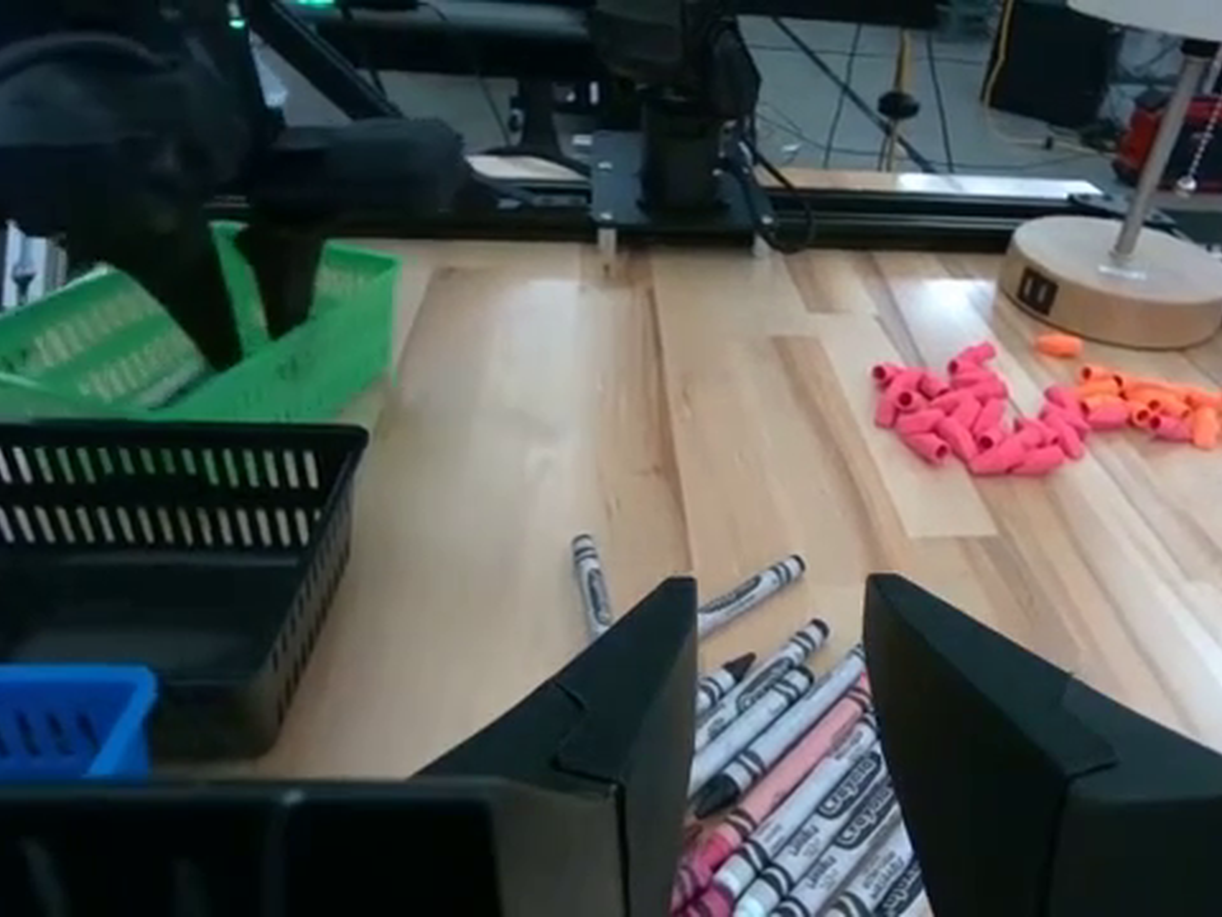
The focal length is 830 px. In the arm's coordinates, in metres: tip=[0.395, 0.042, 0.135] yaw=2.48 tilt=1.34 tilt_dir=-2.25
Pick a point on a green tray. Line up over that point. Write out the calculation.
Green tray: at (87, 355)
Spot straight below the gripper: below the image
Gap right in the image ≈ -0.271 m
Gap up in the image ≈ 0.234 m
Image right, in the arm's axes = (cos(yaw), sin(yaw)) = (cos(2.48), sin(2.48)) = (-0.789, 0.614)
Image up, in the arm's axes = (-sin(yaw), cos(yaw)) = (-0.614, -0.789)
Move = gap right × image right + gap up × image up = -0.271 × (-0.789, 0.614) + 0.234 × (-0.614, -0.789) = (0.070, -0.351) m
New position = tip + move = (0.395, 0.042) + (0.070, -0.351) = (0.465, -0.309) m
Length of the move = √(0.070² + (-0.351)²) = 0.358 m
Lined up before moving (within 0.02 m)? 0.358 ≥ 0.02, so no
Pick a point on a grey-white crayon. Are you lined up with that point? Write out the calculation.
Grey-white crayon: at (782, 574)
Spot straight below the gripper: below the image
Gap right in the image ≈ 0.026 m
Gap up in the image ≈ 0.159 m
Image right, in the arm's axes = (cos(yaw), sin(yaw)) = (cos(2.48), sin(2.48)) = (-0.789, 0.614)
Image up, in the arm's axes = (-sin(yaw), cos(yaw)) = (-0.614, -0.789)
Move = gap right × image right + gap up × image up = 0.026 × (-0.789, 0.614) + 0.159 × (-0.614, -0.789) = (-0.118, -0.109) m
New position = tip + move = (0.395, 0.042) + (-0.118, -0.109) = (0.277, -0.067) m
Length of the move = √((-0.118)² + (-0.109)²) = 0.161 m
Lined up (within 0.02 m)? 0.161 ≥ 0.02, so no
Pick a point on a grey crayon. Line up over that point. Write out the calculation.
Grey crayon: at (584, 551)
Spot straight below the gripper: below the image
Gap right in the image ≈ -0.051 m
Gap up in the image ≈ 0.168 m
Image right, in the arm's axes = (cos(yaw), sin(yaw)) = (cos(2.48), sin(2.48)) = (-0.789, 0.614)
Image up, in the arm's axes = (-sin(yaw), cos(yaw)) = (-0.614, -0.789)
Move = gap right × image right + gap up × image up = -0.051 × (-0.789, 0.614) + 0.168 × (-0.614, -0.789) = (-0.063, -0.164) m
New position = tip + move = (0.395, 0.042) + (-0.063, -0.164) = (0.332, -0.122) m
Length of the move = √((-0.063)² + (-0.164)²) = 0.176 m
Lined up before moving (within 0.02 m)? 0.176 ≥ 0.02, so no
